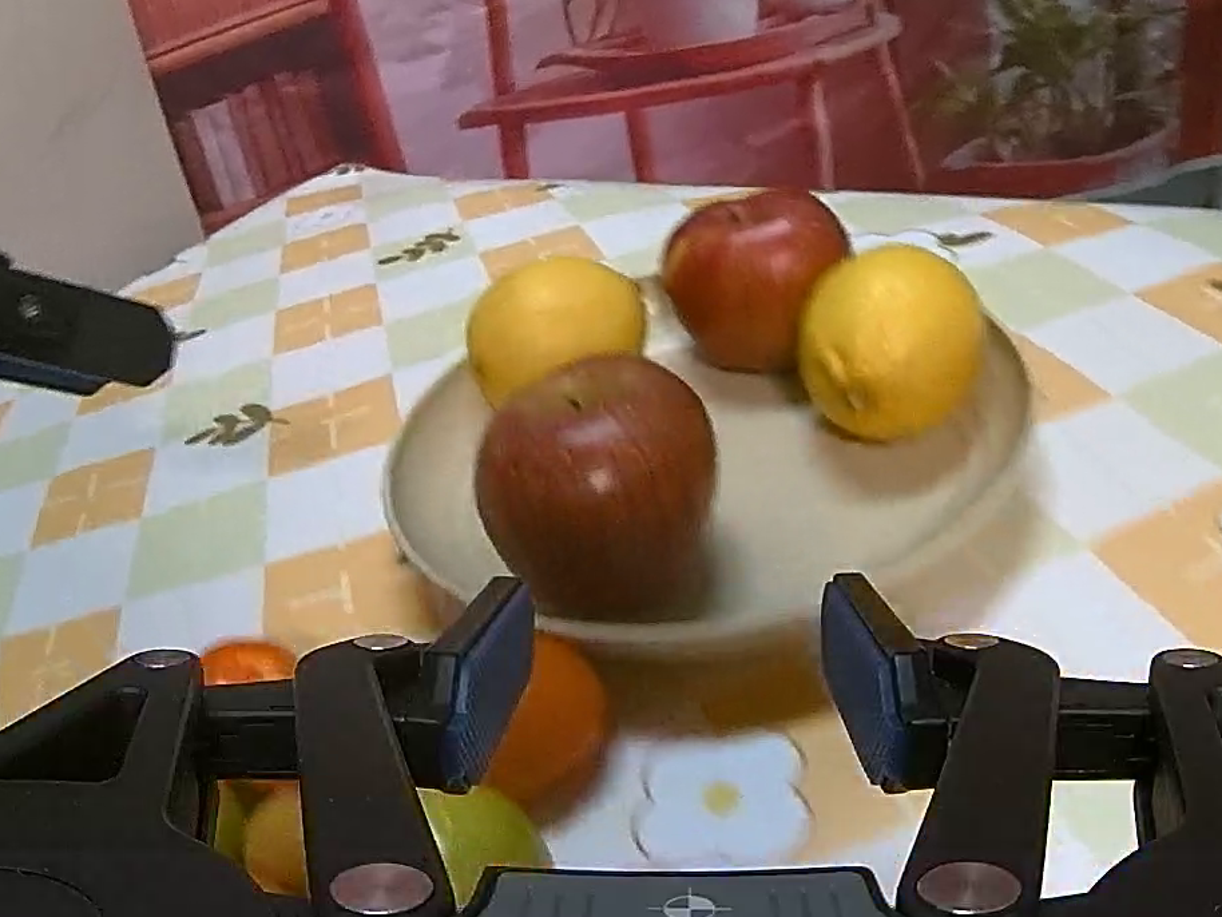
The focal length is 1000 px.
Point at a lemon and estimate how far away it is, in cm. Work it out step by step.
Location: (891, 336)
Edge pixels: (891, 243), (891, 440)
Span in the image = 440 - 243 = 197 px
Physical span ≈ 5.8 cm
Distance from the camera = focal length · physical span / span in the image = 1000 · 5.8 / 197 = 29.4 cm
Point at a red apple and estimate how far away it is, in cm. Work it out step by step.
Location: (741, 264)
Edge pixels: (703, 354), (787, 190)
Span in the image = √((787 - 703)² + (354 - 190)²) = 184 px
Physical span ≈ 6.2 cm
Distance from the camera = focal length · physical span / span in the image = 1000 · 6.2 / 184 = 33.7 cm
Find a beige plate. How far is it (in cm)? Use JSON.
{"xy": [808, 504], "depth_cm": 28.3}
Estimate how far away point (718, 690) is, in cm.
23.2
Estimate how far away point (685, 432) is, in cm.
23.5
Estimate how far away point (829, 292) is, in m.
0.288
